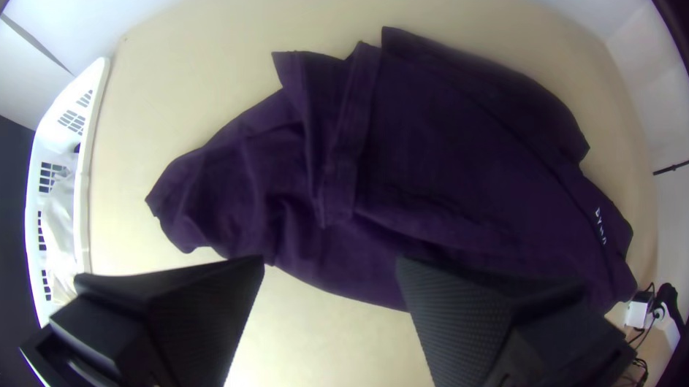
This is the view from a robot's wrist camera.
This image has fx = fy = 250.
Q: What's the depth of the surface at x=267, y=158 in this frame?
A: ~19.5 centimetres
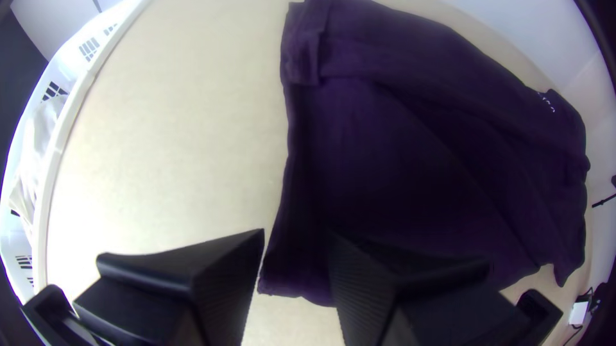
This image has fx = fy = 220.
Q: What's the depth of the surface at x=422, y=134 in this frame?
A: ~13.0 centimetres
